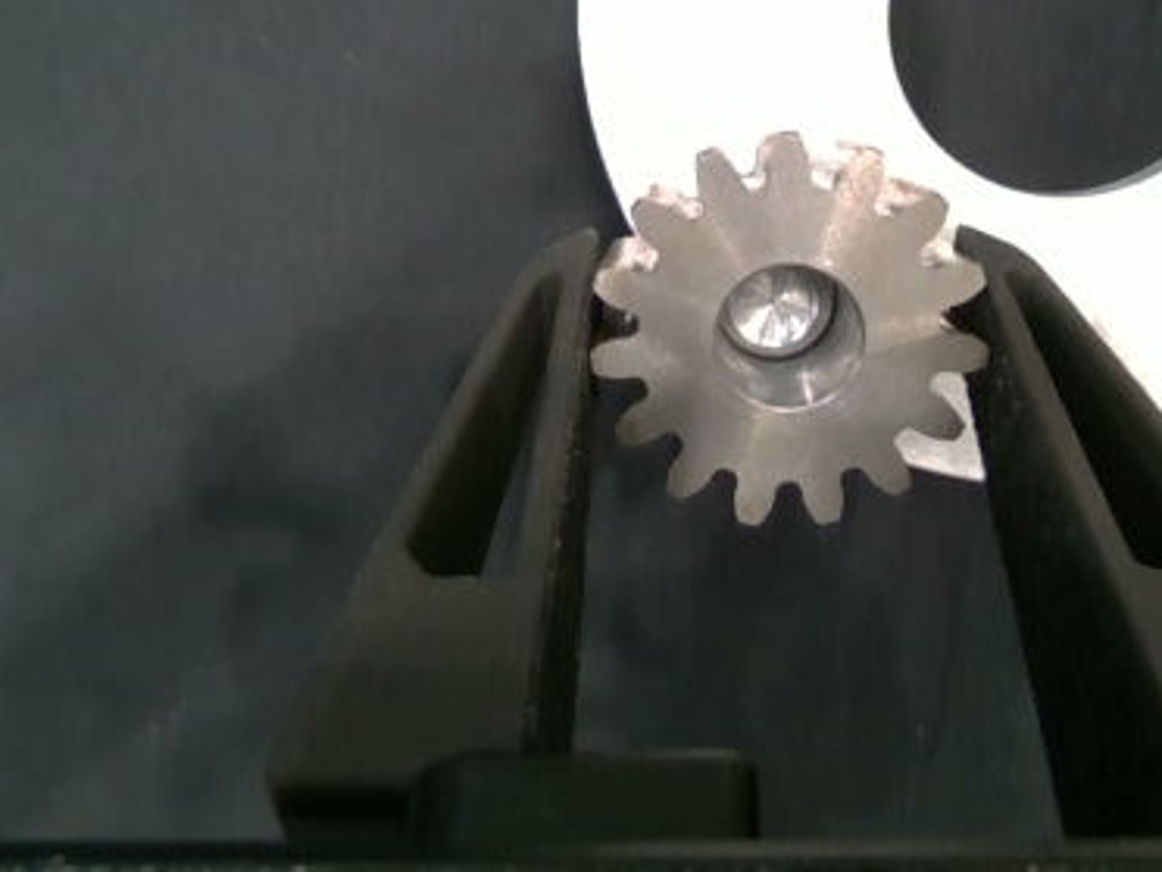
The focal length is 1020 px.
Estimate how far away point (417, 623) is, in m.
0.072
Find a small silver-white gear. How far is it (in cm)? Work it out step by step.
Position in the image: (785, 276)
Edges: (781, 135), (795, 482)
Apparent size = √((795 − 781)² + (482 − 135)²) = 347 px
True size ≈ 3.7 cm
Depth = focal length × true size ÷ apparent size = 1020 × 3.7 ÷ 347 = 10.9 cm
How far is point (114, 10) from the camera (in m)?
0.160
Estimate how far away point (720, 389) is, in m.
0.107
